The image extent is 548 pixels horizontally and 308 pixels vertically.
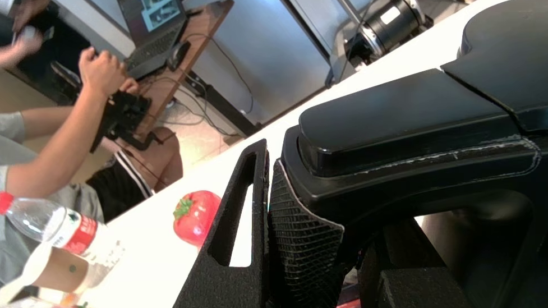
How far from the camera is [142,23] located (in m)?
1.433

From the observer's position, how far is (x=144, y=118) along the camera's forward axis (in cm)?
111.6

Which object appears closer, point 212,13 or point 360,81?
point 360,81

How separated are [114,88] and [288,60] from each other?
1.073 m

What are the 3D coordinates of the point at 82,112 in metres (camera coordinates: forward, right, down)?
(0.919, -0.481, -0.104)

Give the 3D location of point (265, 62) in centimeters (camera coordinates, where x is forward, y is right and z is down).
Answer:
(187.9, -4.5, -46.3)

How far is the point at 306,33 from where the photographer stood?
5.806ft

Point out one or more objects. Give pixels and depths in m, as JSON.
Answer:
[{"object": "bottle", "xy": [51, 227], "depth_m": 0.563}]

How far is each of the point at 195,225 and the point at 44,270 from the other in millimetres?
336

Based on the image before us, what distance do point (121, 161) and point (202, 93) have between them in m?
0.416

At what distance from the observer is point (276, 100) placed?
2.075 metres

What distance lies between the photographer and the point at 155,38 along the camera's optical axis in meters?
1.393

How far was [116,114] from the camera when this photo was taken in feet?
3.532

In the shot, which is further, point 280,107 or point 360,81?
point 280,107

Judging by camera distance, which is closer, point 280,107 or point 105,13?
point 105,13

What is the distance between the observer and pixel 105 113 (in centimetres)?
105.5

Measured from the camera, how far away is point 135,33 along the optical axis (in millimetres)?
1473

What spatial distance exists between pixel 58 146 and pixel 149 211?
39.8 cm
